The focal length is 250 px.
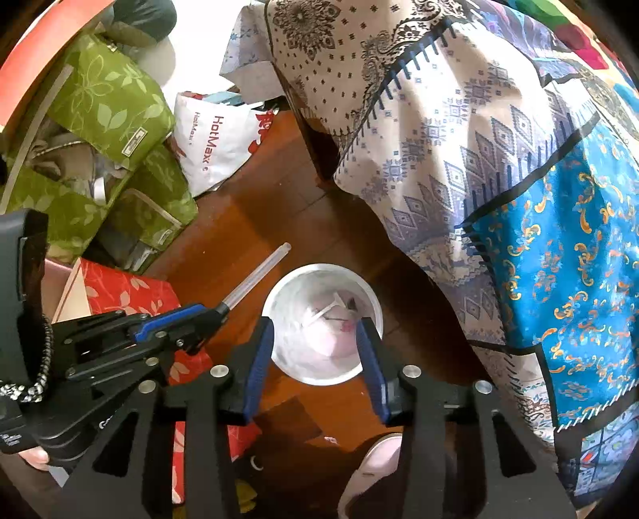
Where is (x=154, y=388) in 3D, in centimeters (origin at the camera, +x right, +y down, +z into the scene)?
(-5.3, 4.2, 6.2)

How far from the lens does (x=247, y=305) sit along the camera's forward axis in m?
0.592

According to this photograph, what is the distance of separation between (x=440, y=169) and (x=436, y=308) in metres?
0.432

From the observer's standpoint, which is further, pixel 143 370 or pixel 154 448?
pixel 143 370

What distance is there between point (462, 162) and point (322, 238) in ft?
1.515

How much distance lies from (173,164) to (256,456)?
0.852 m

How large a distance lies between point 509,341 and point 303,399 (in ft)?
1.579

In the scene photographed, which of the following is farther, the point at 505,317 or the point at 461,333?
the point at 461,333

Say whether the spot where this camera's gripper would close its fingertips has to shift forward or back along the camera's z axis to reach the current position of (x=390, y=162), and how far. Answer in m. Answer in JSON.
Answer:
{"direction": "forward", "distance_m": 0.035}

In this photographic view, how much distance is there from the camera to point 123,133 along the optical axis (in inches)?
11.43

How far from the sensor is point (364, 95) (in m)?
0.156

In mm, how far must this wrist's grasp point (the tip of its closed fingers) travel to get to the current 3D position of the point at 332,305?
390

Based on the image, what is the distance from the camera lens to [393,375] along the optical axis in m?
0.075

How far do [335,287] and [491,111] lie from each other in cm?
39.9

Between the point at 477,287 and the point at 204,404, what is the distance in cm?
20.1

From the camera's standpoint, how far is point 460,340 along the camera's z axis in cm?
46.2

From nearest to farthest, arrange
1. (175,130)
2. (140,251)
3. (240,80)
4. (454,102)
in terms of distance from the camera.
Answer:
(454,102) → (240,80) → (175,130) → (140,251)

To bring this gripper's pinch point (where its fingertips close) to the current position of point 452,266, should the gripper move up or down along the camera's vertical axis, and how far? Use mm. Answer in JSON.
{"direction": "up", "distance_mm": 35}

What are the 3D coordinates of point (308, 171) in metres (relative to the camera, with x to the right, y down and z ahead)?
(-0.010, -0.254, 0.640)

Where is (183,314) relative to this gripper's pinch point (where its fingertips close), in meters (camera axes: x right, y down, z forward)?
(-0.089, -0.002, 0.021)

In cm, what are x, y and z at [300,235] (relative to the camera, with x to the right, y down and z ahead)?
(-2.7, -7.1, 60.2)

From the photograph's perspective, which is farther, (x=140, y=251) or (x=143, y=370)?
(x=140, y=251)

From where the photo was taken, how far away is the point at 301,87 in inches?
9.51

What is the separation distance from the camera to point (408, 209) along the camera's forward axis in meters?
0.184

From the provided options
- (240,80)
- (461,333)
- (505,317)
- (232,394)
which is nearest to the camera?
(232,394)

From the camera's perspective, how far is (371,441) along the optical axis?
17.70 inches

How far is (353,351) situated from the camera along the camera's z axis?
47.7 cm
